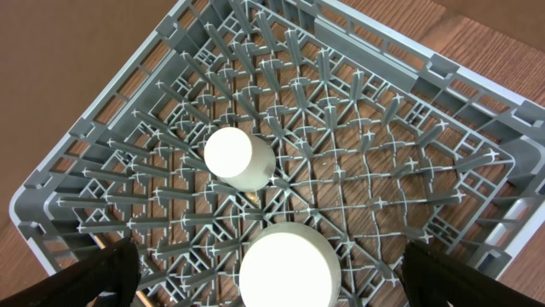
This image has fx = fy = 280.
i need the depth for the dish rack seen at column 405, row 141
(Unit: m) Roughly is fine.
0.37 metres

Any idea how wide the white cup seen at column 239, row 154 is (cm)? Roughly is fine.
6 centimetres

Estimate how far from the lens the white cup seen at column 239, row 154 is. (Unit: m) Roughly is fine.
0.30 metres

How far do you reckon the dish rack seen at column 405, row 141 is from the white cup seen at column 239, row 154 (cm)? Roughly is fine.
23 centimetres

